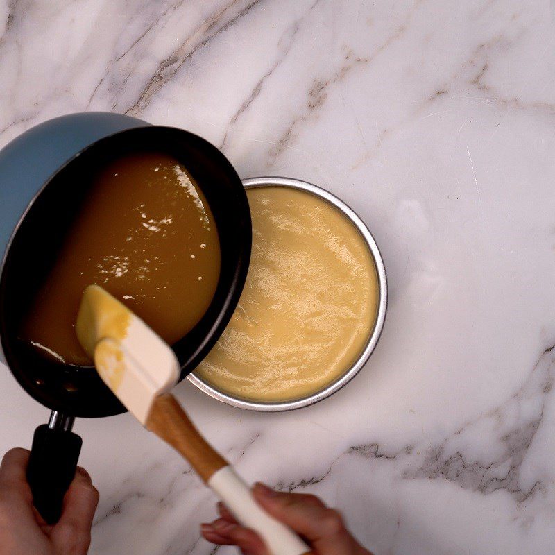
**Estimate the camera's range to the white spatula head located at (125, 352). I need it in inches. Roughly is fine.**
Roughly 25 in

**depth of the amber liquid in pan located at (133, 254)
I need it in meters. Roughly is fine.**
Roughly 0.66 m

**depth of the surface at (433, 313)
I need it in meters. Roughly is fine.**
Roughly 0.82 m

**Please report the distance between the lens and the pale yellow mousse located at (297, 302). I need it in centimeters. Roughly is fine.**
Roughly 77 cm

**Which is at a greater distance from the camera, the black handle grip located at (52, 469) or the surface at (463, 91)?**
The surface at (463, 91)

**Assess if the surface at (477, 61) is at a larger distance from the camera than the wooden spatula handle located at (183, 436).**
Yes

